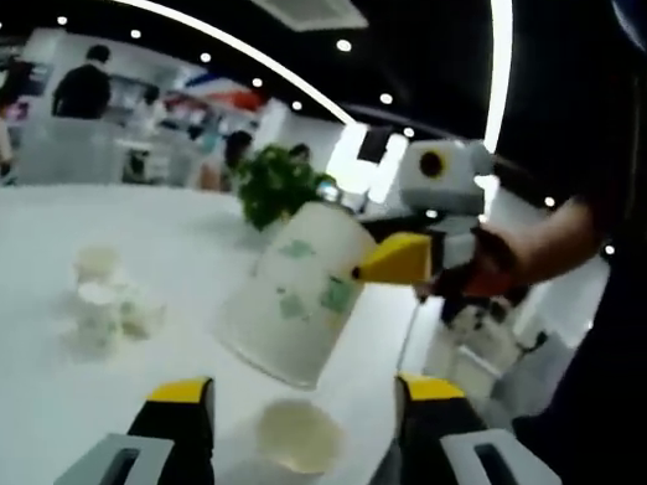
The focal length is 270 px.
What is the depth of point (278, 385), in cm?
34.1
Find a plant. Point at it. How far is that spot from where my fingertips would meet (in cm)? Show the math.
Where the fingertips would meet: pixel (294, 368), depth ≈ 12.4 cm
Plant: pixel (278, 185), depth ≈ 68.2 cm
Forward = object depth - fingertip depth = 68.2 - 12.4 = 55.8 cm
Right of the fingertips ≈ -5.6 cm
Down from the fingertips ≈ -26.7 cm
Total distance = √(forward² + right² + down²) = √(55.8² + (-5.6)² + (-26.7)²) = 62.1 cm
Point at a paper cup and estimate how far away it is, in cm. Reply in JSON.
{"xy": [300, 438], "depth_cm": 18.1}
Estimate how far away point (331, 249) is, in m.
0.127
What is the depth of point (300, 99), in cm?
522.1
